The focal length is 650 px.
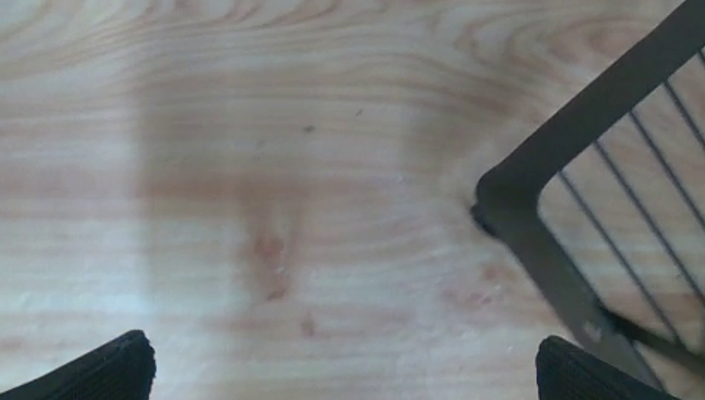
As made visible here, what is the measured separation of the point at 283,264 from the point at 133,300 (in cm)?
5.9

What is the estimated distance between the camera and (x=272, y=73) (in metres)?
0.24

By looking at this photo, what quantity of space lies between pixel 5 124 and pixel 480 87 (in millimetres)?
177

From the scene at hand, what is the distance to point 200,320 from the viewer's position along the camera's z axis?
0.25 meters

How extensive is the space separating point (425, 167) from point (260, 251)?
7.3 centimetres

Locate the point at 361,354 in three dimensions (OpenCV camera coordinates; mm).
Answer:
(4, 64, 263)

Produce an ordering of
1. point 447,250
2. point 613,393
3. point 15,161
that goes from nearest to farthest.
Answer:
point 613,393 → point 15,161 → point 447,250

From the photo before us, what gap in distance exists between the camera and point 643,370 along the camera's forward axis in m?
0.28

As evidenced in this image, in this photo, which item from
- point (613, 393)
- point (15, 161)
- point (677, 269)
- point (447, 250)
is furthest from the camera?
point (677, 269)

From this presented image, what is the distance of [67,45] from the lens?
9.05 inches

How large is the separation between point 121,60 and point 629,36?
0.652ft

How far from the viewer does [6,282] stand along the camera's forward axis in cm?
23.4

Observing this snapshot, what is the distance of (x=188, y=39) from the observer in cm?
23.7

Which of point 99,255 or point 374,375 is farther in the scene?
point 374,375

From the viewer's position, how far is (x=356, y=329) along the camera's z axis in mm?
262

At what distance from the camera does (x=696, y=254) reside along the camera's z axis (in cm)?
28.7

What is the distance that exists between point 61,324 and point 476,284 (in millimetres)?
166

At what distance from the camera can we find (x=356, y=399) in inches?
10.43

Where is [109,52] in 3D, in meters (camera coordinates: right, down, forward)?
(-0.086, -0.052, 0.233)

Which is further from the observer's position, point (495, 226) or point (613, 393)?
point (495, 226)

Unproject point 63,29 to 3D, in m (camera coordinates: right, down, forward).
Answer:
(-0.101, -0.059, 0.229)

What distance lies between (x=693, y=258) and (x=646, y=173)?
47mm
